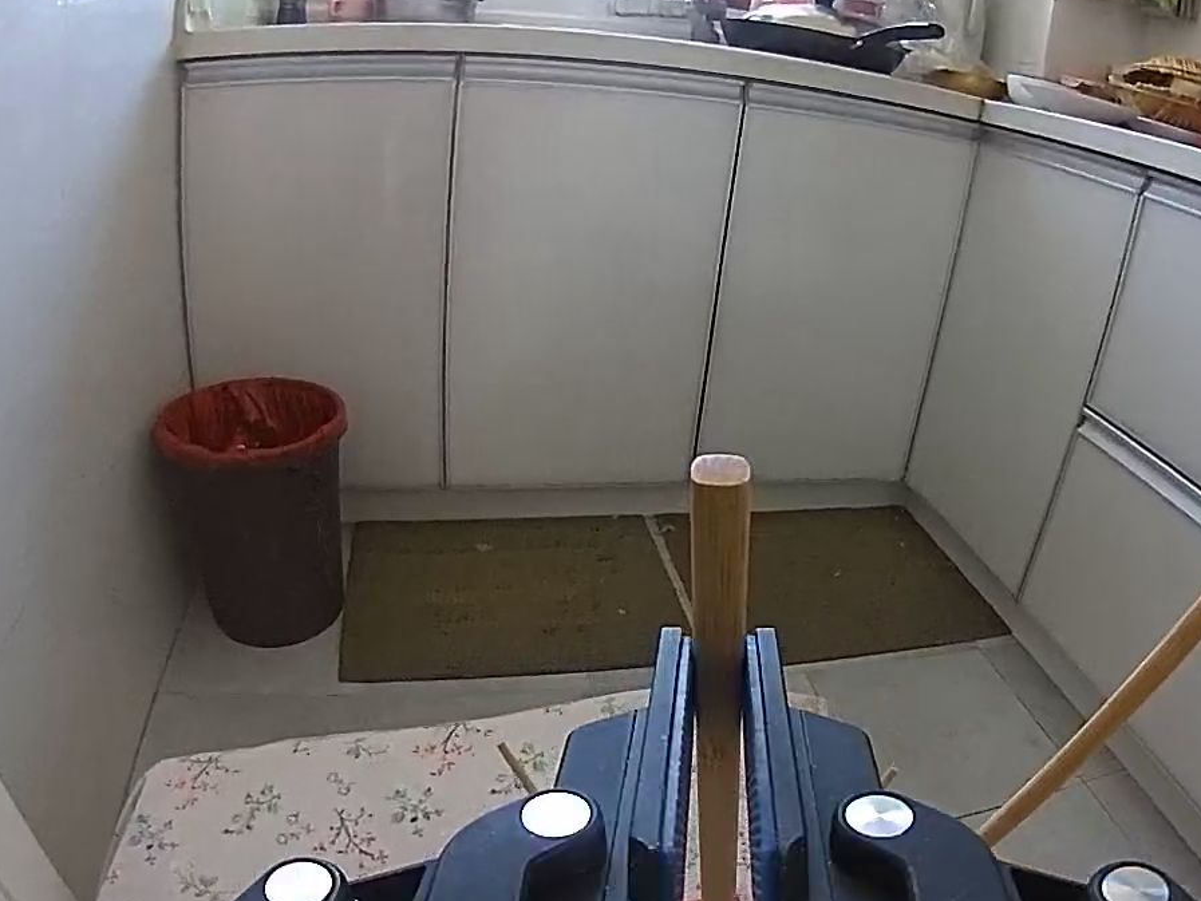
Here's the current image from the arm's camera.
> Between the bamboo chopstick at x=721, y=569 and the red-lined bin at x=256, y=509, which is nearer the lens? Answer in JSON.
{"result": "bamboo chopstick"}
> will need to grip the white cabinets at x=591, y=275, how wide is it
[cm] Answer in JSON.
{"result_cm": 39}
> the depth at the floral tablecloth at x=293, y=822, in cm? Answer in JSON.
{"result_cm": 48}
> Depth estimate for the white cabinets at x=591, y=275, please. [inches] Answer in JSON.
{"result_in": 46}
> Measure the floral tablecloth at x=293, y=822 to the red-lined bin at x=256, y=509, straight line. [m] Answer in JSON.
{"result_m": 0.51}
